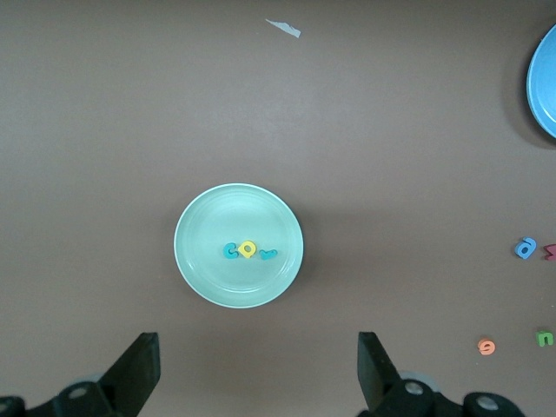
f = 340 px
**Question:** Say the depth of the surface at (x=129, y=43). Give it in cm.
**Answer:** 49.3 centimeters

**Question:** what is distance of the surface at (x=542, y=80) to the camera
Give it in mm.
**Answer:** 494 millimeters

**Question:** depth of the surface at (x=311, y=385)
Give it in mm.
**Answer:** 581 millimeters

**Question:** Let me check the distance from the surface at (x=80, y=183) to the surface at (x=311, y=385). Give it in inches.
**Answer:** 20.0 inches

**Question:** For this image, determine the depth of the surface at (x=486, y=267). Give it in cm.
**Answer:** 54.8 centimeters

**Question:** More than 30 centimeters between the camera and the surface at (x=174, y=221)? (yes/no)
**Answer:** Yes

